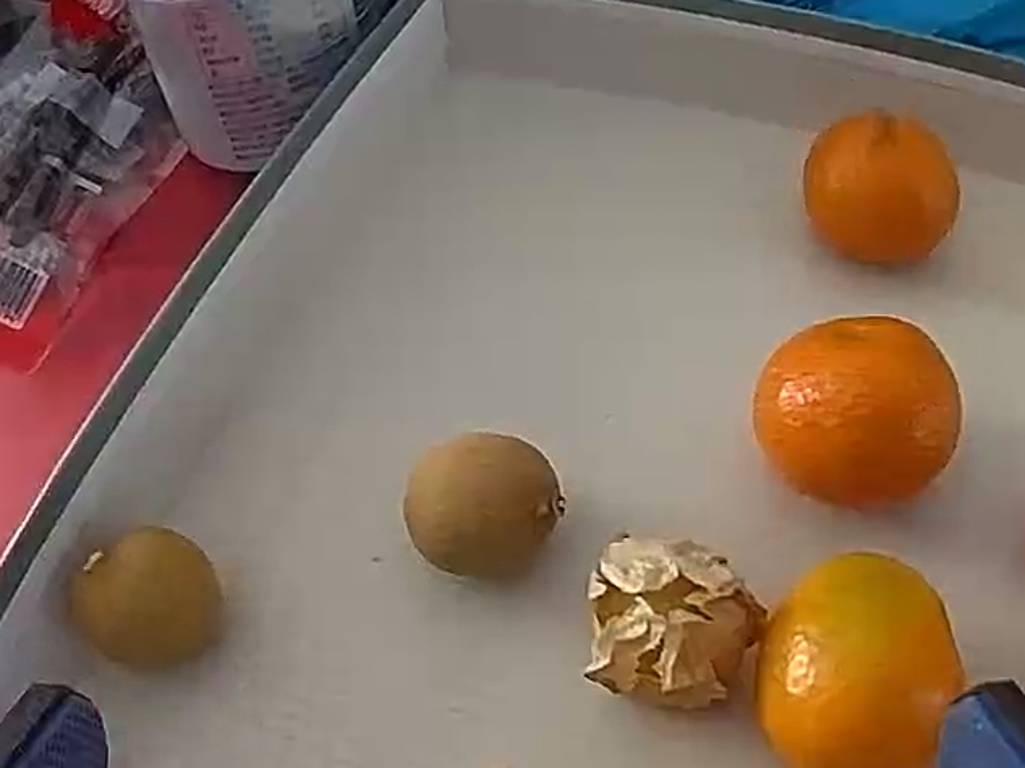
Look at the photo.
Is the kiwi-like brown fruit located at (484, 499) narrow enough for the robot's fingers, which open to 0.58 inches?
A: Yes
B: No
B
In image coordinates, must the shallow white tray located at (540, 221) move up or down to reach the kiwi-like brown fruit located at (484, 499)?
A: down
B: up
A
